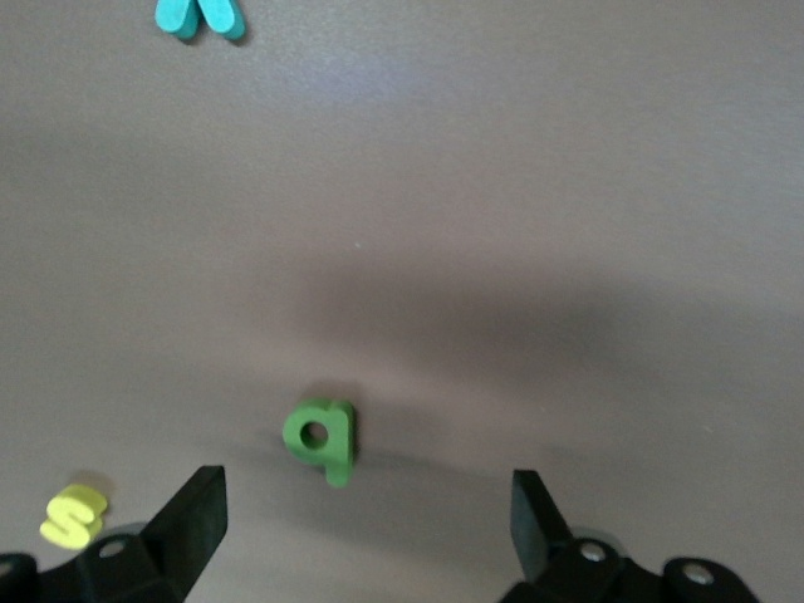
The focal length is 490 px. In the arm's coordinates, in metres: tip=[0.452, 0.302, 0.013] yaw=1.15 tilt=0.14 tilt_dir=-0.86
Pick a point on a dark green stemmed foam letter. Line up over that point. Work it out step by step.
Dark green stemmed foam letter: at (322, 436)
Spot straight below the gripper: (379, 448)
Error right in the image: about -0.021 m
Error up in the image: about 0.006 m
Image right, in the arm's axes = (cos(yaw), sin(yaw)) = (cos(1.15), sin(1.15)) = (0.408, 0.913)
Image up, in the arm's axes = (-sin(yaw), cos(yaw)) = (-0.913, 0.408)
Move = error right * image right + error up * image up = -0.021 * (0.408, 0.913) + 0.006 * (-0.913, 0.408) = (-0.014, -0.017) m
Goal = tip + move = (0.452, 0.302) + (-0.014, -0.017) = (0.438, 0.285) m
Length of the move = sqrt((-0.014)^2 + (-0.017)^2) = 0.022 m
Lined up before the move (within 0.02 m)? 0.022 >= 0.02, so no
